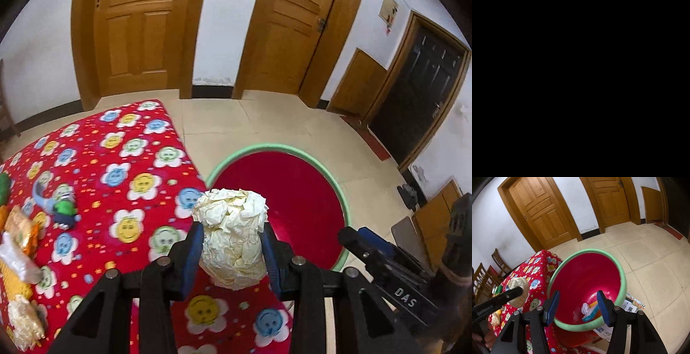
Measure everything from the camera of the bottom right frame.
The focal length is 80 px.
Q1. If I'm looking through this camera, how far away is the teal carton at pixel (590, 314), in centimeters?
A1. It's 31.9 cm away.

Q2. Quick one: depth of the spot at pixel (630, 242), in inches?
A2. The spot at pixel (630, 242) sits about 39.7 in away.

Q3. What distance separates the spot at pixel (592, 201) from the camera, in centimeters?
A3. It's roughly 99.4 cm from the lens.

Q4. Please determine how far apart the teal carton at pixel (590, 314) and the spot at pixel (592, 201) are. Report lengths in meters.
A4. It's about 1.448 m.

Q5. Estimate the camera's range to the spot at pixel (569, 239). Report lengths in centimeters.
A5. Estimated at 166.1 cm.

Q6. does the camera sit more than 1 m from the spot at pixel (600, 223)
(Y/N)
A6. Y

